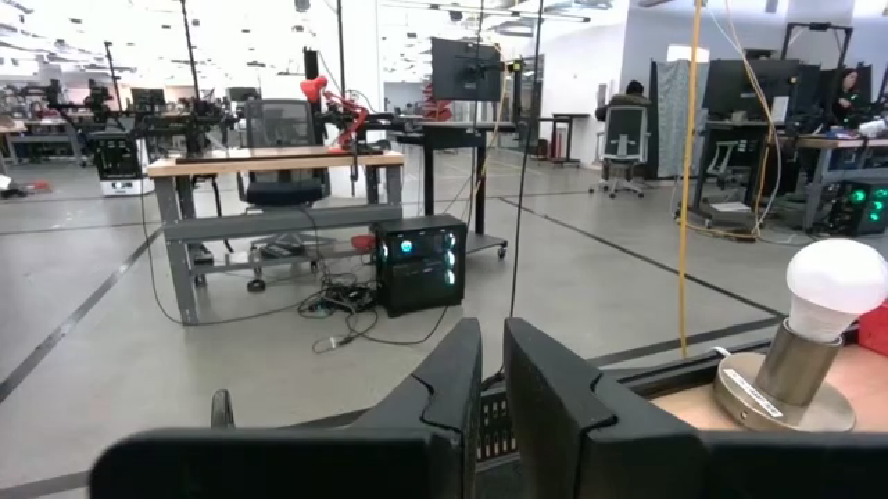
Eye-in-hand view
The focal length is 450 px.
How far do the arm's fingertips sit from the bulb at (837, 272)? Use mm. -> roughly 334 millimeters
